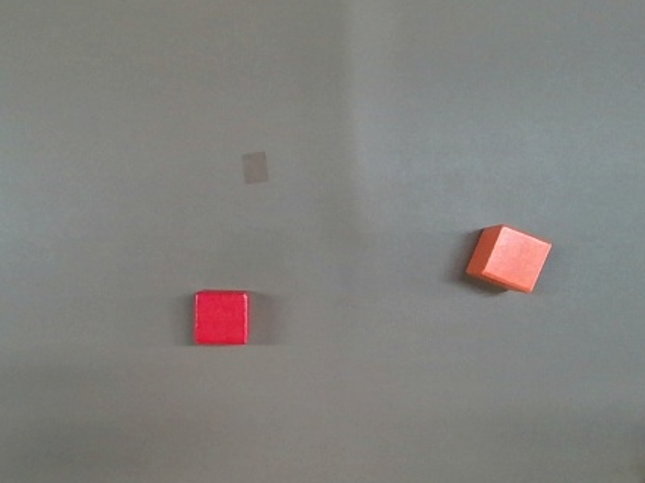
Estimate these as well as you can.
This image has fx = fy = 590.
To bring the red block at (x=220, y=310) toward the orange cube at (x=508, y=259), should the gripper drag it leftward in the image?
no
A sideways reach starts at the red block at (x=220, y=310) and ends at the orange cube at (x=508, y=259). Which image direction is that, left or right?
right
